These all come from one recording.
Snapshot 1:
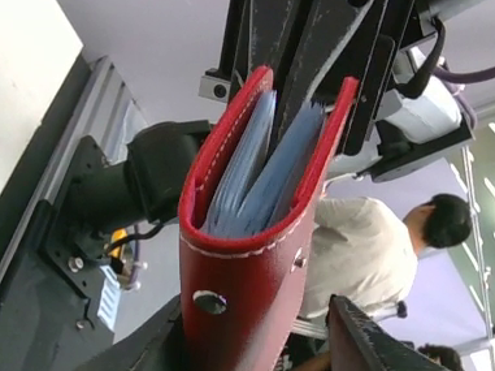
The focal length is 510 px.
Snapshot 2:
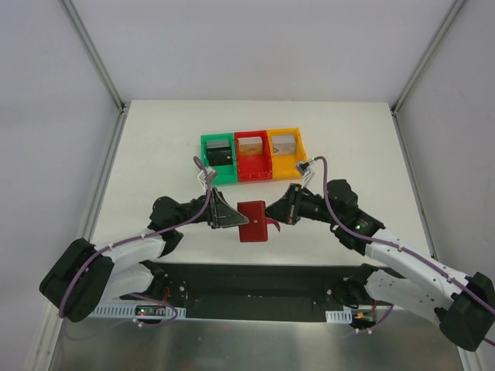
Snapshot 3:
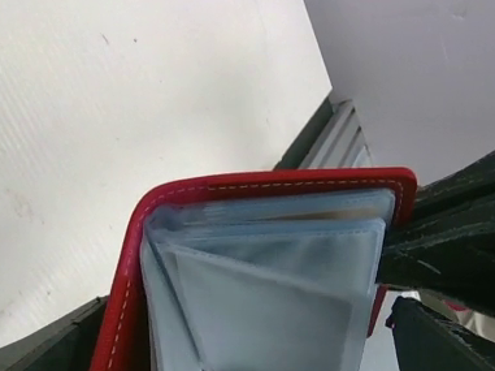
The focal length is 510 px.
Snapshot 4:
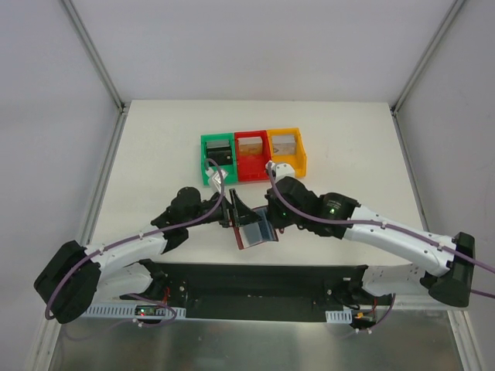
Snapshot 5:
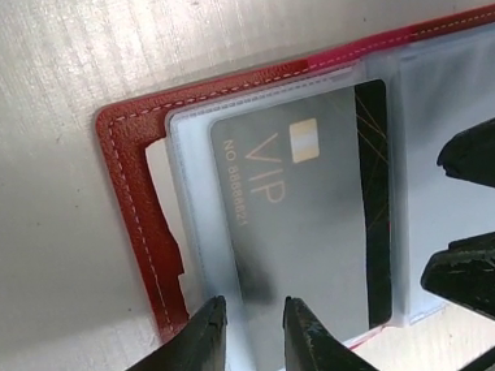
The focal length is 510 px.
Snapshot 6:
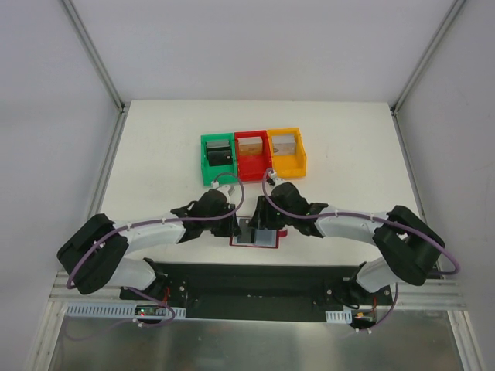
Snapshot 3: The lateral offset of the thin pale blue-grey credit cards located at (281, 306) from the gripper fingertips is 0.3in right.
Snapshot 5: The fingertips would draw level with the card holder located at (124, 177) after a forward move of 0.5in.
